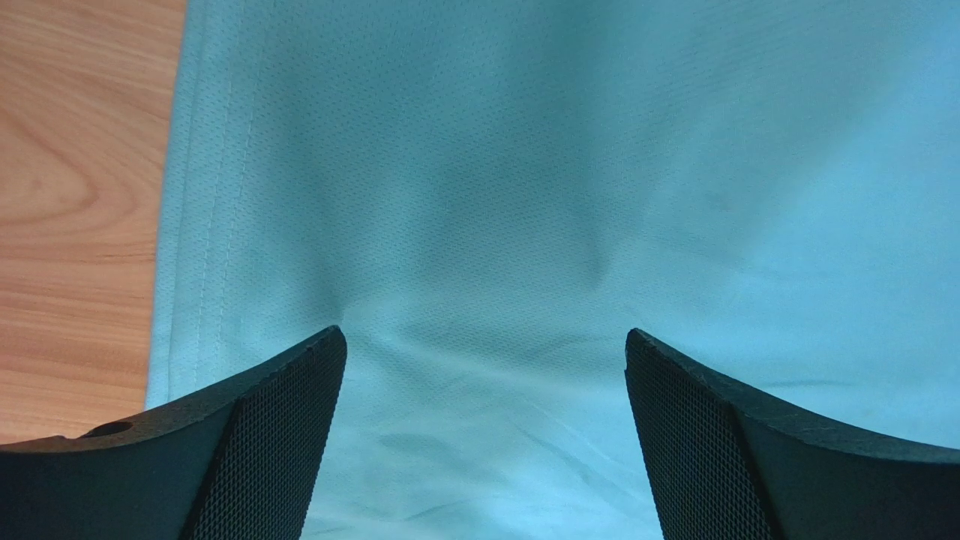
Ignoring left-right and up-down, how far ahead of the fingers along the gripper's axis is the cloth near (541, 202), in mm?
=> Close to 29 millimeters.
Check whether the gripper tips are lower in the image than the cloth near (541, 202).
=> Yes.
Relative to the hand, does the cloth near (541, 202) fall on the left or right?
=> From what I can see, right.
